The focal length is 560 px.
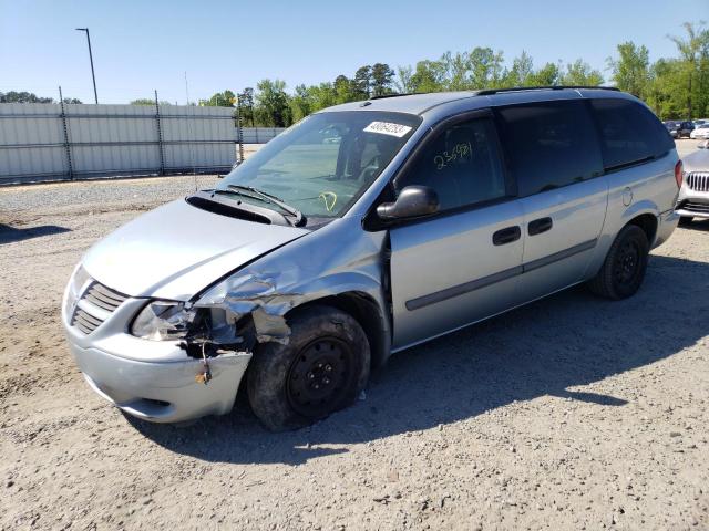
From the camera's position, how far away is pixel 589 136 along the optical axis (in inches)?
185

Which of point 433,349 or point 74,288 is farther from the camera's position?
point 433,349

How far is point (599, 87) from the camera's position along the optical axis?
5281mm

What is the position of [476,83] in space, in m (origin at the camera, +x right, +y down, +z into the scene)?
(9.33, -13.89, 42.88)

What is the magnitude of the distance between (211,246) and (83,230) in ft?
24.0

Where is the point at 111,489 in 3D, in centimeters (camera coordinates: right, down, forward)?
(-120, 111, 278)

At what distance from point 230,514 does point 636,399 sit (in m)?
2.55

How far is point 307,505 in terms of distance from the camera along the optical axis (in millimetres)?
2650

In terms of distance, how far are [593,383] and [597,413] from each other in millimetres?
399

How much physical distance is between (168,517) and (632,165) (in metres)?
4.56

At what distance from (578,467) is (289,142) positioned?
119 inches

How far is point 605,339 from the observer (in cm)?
448

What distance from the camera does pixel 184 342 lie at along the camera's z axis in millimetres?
2797

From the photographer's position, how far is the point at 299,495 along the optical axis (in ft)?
8.91

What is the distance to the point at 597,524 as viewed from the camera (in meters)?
2.50

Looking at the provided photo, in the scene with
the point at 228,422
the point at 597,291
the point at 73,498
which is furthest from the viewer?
the point at 597,291

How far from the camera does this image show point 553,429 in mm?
3221

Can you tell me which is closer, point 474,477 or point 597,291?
point 474,477

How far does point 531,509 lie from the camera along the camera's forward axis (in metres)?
2.60

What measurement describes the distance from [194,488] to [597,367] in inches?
111

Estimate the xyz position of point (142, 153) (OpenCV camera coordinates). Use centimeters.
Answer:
(-793, -420, 2103)

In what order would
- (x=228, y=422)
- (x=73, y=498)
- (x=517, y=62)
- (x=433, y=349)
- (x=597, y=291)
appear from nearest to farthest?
(x=73, y=498)
(x=228, y=422)
(x=433, y=349)
(x=597, y=291)
(x=517, y=62)

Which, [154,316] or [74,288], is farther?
[74,288]
